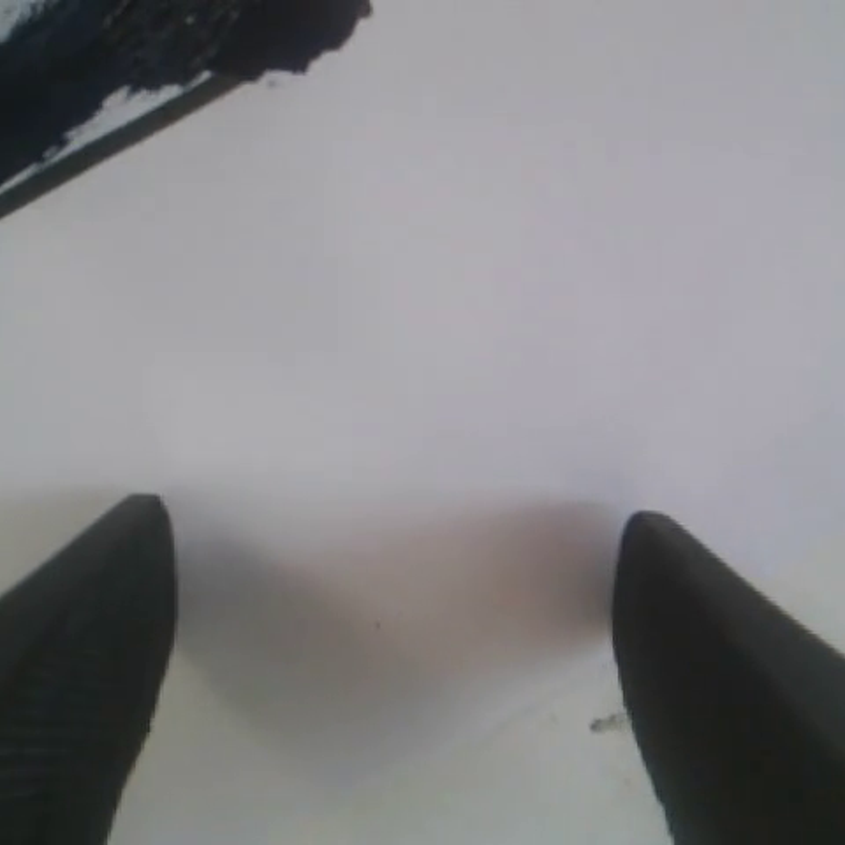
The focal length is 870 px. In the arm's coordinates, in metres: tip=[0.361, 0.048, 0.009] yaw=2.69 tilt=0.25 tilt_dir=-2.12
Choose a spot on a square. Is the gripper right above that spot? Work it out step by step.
Square: at (41, 90)
Spot straight below the gripper: (400, 594)
Gap right in the image ≈ -0.050 m
Gap up in the image ≈ 0.071 m
Image right, in the arm's axes = (cos(yaw), sin(yaw)) = (cos(2.69), sin(2.69)) = (-0.900, 0.436)
Image up, in the arm's axes = (-sin(yaw), cos(yaw)) = (-0.436, -0.900)
Move = gap right × image right + gap up × image up = -0.050 × (-0.900, 0.436) + 0.071 × (-0.436, -0.900) = (0.014, -0.086) m
New position = tip + move = (0.361, 0.048) + (0.014, -0.086) = (0.375, -0.038) m
Length of the move = √(0.014² + (-0.086)²) = 0.087 m
Lined up (within 0.02 m)? 0.087 ≥ 0.02, so no
